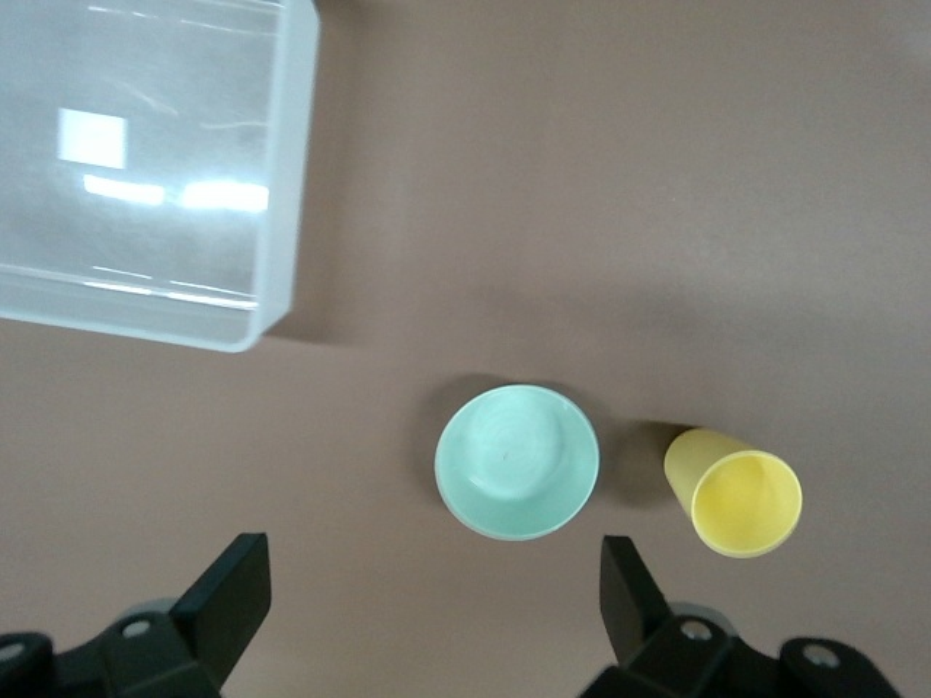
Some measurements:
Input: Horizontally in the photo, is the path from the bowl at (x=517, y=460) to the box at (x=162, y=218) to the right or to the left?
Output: left
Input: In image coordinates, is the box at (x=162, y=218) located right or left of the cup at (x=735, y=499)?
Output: left
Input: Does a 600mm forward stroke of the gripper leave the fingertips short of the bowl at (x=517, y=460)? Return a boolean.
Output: false
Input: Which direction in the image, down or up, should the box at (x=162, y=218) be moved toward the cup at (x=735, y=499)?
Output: down
